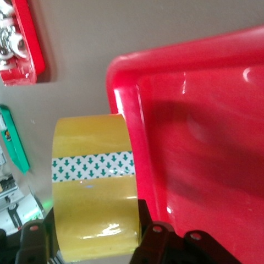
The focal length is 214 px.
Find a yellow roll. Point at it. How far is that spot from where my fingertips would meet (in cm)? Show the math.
Where the fingertips would meet: at (103, 210), depth ≈ 16.4 cm
Yellow roll: at (94, 193), depth ≈ 12.6 cm
Forward = object depth - fingertip depth = 12.6 - 16.4 = -3.8 cm
Right of the fingertips ≈ -0.3 cm
Down from the fingertips ≈ -2.4 cm
Distance = sqrt(forward^2 + right^2 + down^2) = sqrt((-3.8)^2 + (-0.3)^2 + (-2.4)^2) = 4.5 cm
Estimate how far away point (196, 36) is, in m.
0.171
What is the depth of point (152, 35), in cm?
20.4
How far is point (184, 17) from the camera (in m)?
0.173
